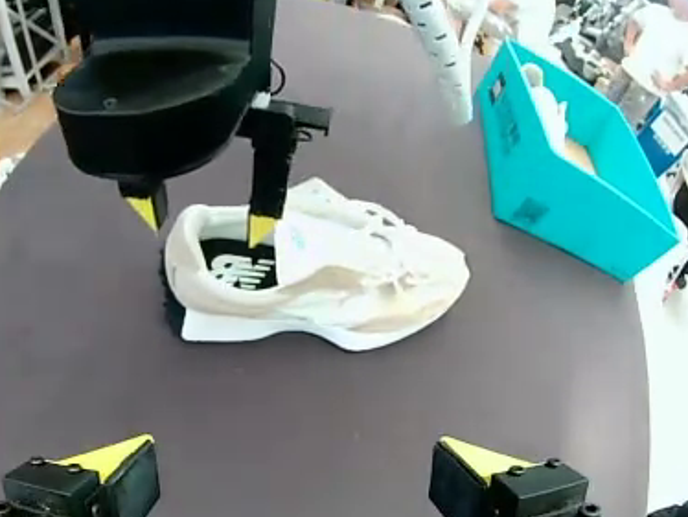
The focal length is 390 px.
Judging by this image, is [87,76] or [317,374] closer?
[87,76]

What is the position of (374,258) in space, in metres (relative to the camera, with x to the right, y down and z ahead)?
(0.025, 0.000, 0.317)

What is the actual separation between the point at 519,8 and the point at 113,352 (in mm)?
2485

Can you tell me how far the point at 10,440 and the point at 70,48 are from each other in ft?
7.979

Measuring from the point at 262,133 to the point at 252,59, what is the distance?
0.057 meters

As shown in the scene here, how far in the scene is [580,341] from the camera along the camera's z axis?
0.447m

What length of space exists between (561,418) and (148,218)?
47.0cm

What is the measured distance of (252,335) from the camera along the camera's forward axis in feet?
1.089

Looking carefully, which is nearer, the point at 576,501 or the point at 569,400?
the point at 576,501

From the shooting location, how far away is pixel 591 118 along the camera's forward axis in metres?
0.678

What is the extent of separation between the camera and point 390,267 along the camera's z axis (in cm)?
31.9

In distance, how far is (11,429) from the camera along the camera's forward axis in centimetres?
22.7

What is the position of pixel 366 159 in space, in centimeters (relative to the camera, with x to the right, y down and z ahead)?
(3.2, -13.2, 50.5)

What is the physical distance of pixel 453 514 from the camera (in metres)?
0.089

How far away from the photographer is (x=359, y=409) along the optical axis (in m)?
0.331

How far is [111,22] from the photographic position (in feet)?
0.360

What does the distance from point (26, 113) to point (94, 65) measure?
2040 millimetres

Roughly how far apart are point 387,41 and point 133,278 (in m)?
0.700

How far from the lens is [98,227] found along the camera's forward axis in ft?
1.171

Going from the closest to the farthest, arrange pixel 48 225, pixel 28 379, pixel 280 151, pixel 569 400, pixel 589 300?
pixel 280 151 < pixel 28 379 < pixel 48 225 < pixel 569 400 < pixel 589 300

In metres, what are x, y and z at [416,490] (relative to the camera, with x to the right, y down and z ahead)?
(0.072, 0.207, 0.303)

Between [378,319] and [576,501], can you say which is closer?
[576,501]

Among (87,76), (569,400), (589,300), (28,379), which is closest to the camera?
(87,76)
